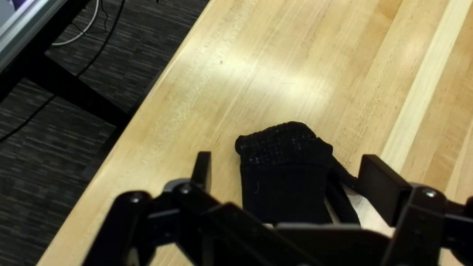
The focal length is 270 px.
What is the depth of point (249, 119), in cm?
30.5
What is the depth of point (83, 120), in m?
1.252
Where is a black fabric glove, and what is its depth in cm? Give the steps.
Pixel: (289, 163)
Endpoints: (241, 183), (344, 170)
Apparent span = sqrt((344 - 241)^2 + (183 - 170)^2) = 104 px
Real span ≈ 10.4 cm
Depth = focal length * real span / apparent span = 270 * 10.4 / 104 = 27.0 cm
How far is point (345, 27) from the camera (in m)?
0.334
